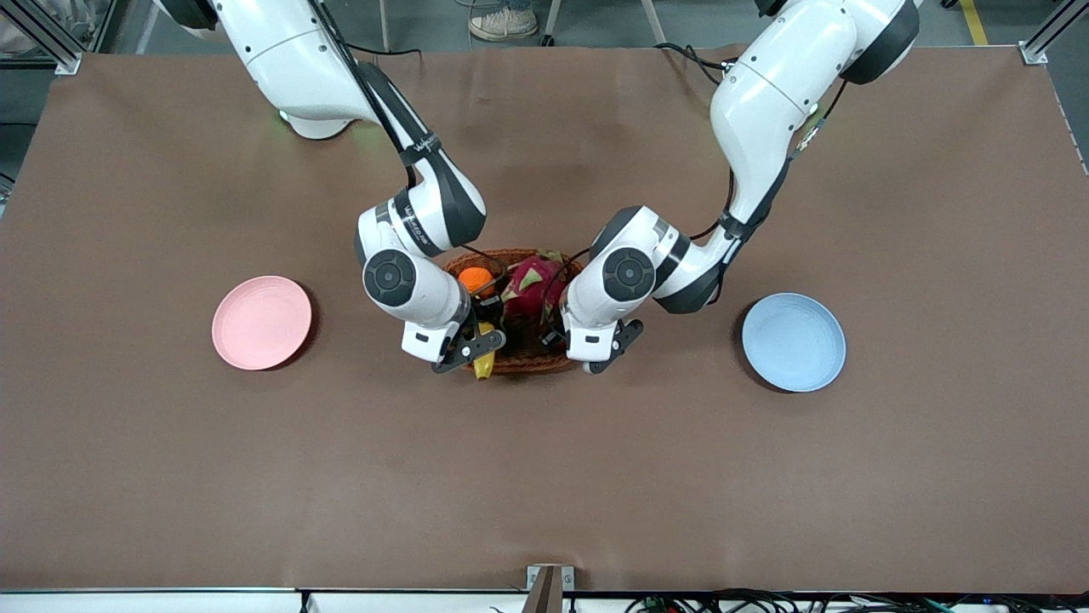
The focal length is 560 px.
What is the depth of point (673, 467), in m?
1.025
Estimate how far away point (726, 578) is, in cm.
95.6
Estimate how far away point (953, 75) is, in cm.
133.6
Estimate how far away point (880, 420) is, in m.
1.048
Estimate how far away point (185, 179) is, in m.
1.259
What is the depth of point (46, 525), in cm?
99.8
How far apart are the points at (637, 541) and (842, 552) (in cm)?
35.2
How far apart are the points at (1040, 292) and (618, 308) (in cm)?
99.5
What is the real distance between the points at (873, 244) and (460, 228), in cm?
91.3
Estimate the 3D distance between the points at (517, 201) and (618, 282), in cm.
57.8
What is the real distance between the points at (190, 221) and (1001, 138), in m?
1.820
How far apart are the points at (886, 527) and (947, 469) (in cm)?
16.2
